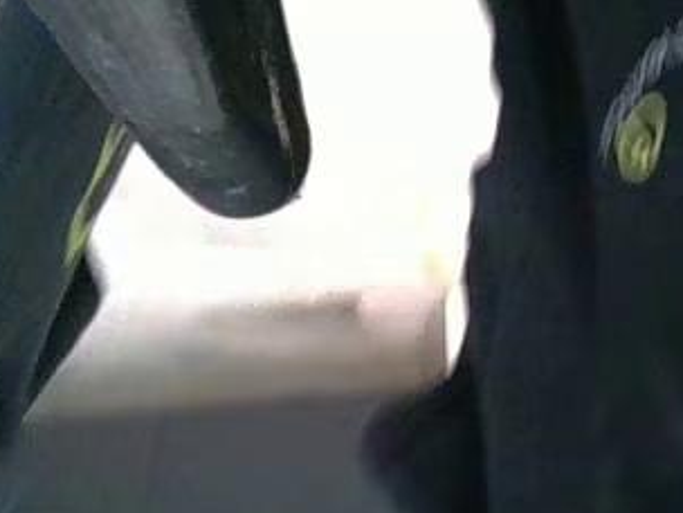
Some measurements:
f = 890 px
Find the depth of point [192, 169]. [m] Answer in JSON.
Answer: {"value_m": 0.087}
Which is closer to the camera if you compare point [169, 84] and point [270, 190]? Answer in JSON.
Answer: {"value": "point [169, 84]"}
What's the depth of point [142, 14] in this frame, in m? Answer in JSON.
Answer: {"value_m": 0.065}
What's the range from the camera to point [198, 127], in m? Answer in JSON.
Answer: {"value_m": 0.078}
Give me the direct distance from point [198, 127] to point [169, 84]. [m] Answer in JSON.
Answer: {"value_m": 0.007}
